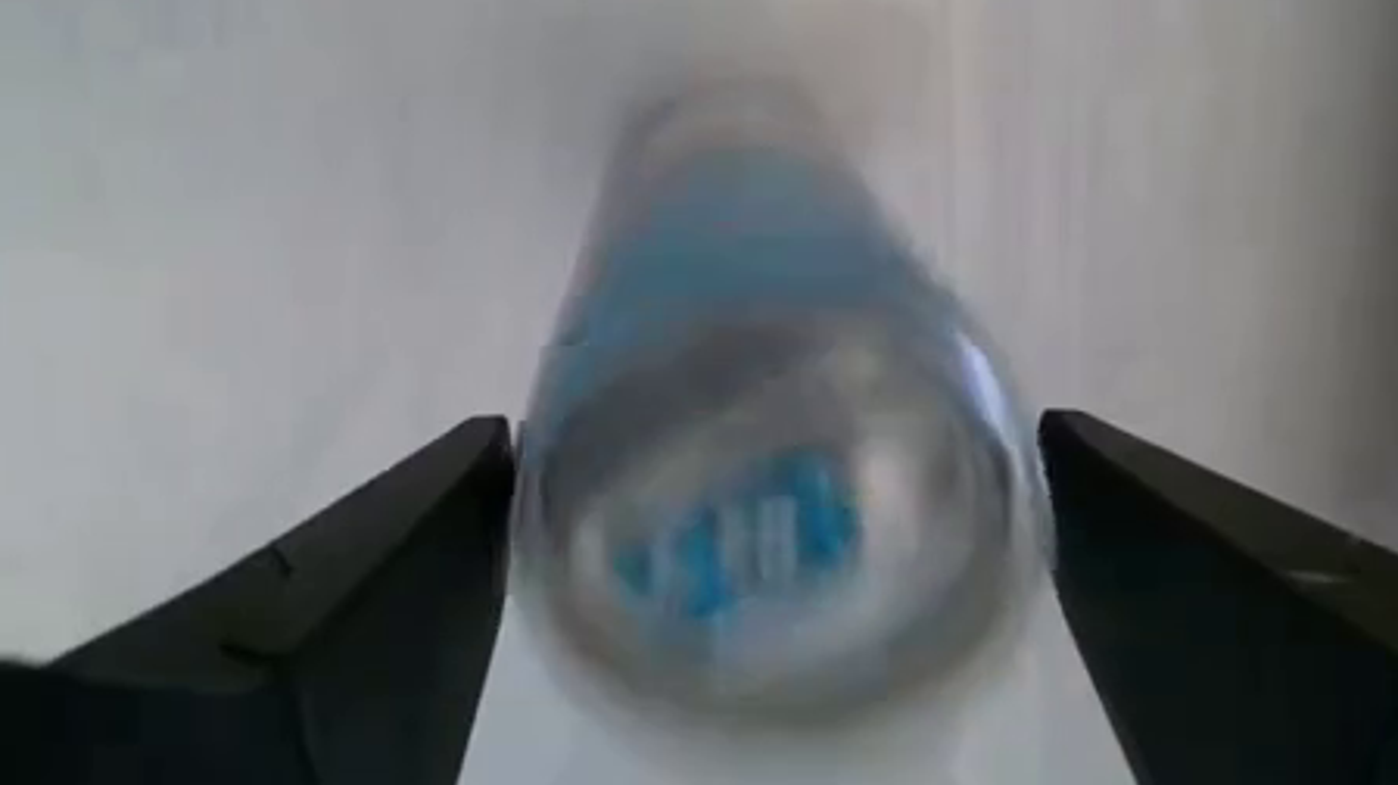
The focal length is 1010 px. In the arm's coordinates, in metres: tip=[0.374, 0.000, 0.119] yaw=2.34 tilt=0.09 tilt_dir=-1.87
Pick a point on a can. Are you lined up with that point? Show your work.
Can: at (783, 531)
Going straight down, the gripper lands at: (779, 476)
Gap right in the image ≈ 0.000 m
Gap up in the image ≈ 0.001 m
Image right, in the arm's axes = (cos(yaw), sin(yaw)) = (cos(2.34), sin(2.34)) = (-0.696, 0.718)
Image up, in the arm's axes = (-sin(yaw), cos(yaw)) = (-0.718, -0.696)
Move = gap right × image right + gap up × image up = 0.000 × (-0.696, 0.718) + 0.001 × (-0.718, -0.696) = (-0.001, -0.001) m
Goal = tip + move = (0.374, 0.000) + (-0.001, -0.001) = (0.373, -0.001) m
Length of the move = √((-0.001)² + (-0.001)²) = 0.001 m
Lined up (within 0.02 m)? 0.001 < 0.02, so yes
